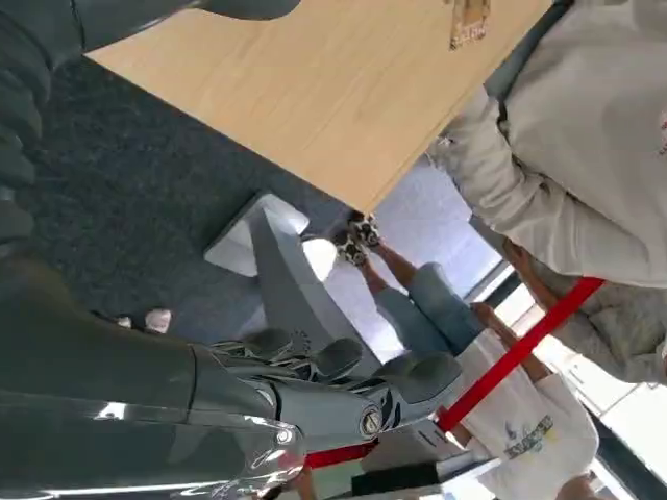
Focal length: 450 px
distance from camera to point <441, 329>: 1.622 metres
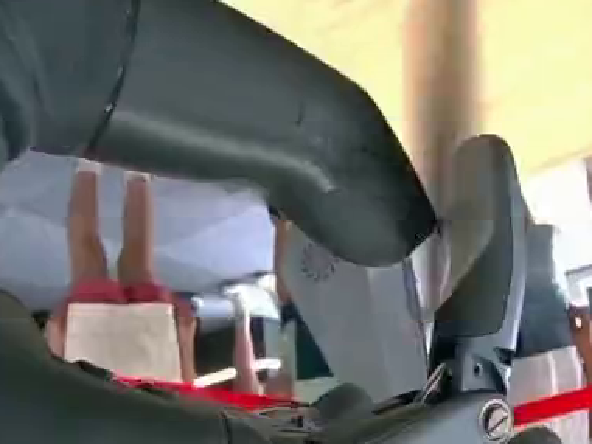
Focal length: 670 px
distance from camera to point <140, 359>: 1.411 metres
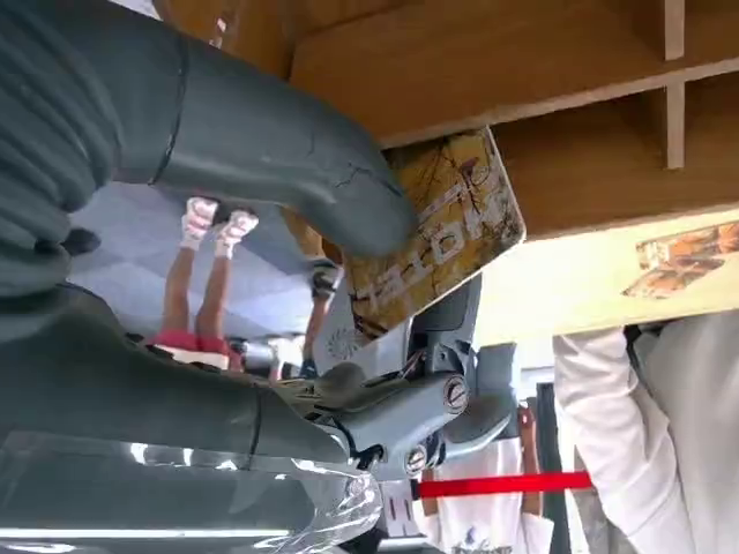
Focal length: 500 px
distance from camera to point <217, 211>: 1.674 metres
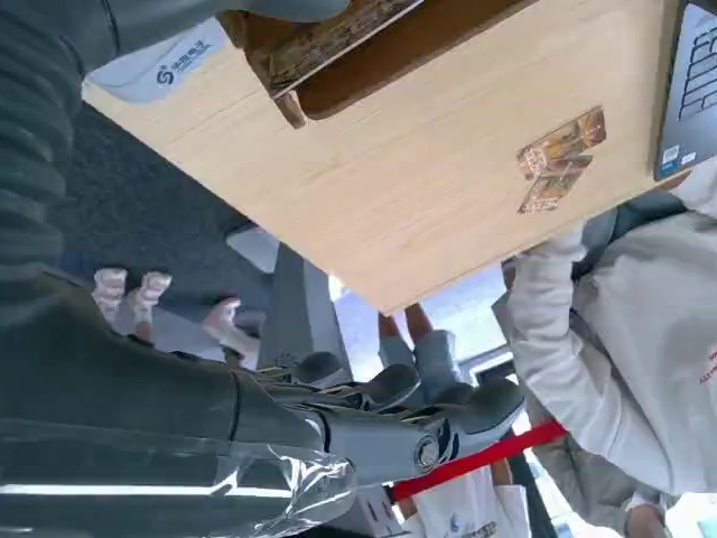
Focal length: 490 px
distance from camera to point <671, 120>: 0.456 metres
